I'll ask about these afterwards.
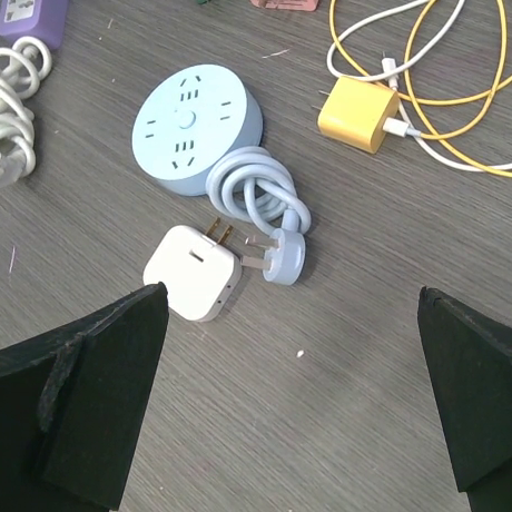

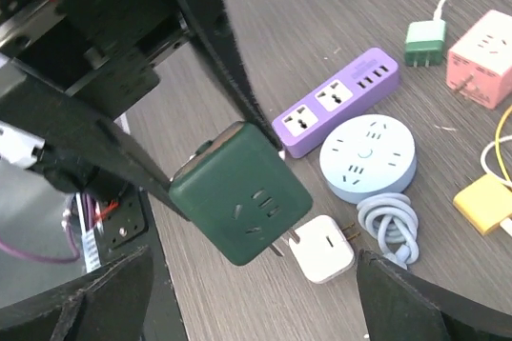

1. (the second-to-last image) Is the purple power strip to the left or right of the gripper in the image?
Left.
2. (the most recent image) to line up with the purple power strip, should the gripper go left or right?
Right.
